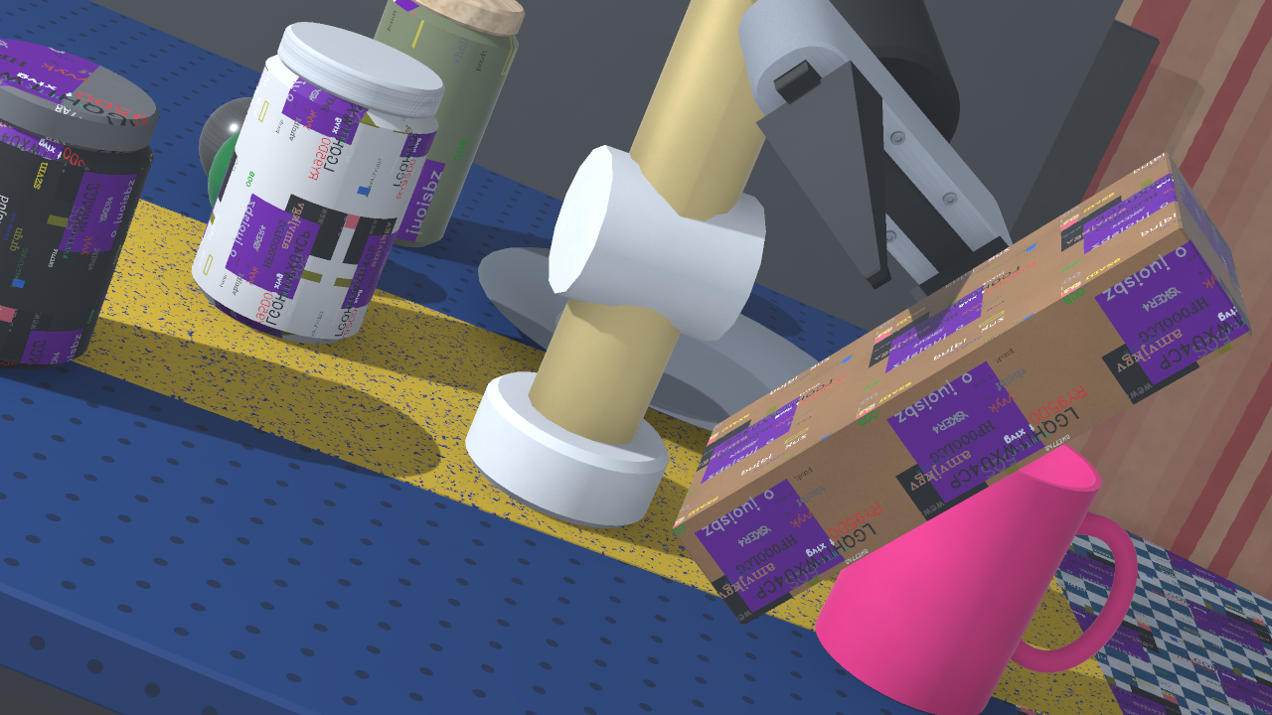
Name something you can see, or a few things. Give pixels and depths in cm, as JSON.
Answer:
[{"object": "jar", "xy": [318, 184], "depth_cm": 97.5}]

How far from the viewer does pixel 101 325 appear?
93.6 centimetres

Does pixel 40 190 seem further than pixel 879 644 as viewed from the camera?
No

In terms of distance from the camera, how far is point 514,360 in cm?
110.8

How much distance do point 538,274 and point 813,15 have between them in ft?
1.784

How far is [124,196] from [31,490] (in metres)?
0.137

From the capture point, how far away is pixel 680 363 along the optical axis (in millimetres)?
1202

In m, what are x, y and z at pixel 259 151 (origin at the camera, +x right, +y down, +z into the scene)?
(-0.174, -0.095, 0.981)

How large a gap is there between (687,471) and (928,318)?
0.412 m

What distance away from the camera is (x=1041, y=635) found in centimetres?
105.0

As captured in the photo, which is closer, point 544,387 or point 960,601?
point 960,601

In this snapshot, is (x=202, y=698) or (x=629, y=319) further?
(x=629, y=319)

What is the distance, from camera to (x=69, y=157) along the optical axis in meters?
0.823

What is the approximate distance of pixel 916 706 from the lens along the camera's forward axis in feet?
2.980

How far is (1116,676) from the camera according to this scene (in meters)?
3.323

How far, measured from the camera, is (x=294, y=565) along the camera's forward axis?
803 mm

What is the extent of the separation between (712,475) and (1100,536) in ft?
1.030

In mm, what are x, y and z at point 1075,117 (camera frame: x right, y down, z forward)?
(750, -409, 3614)
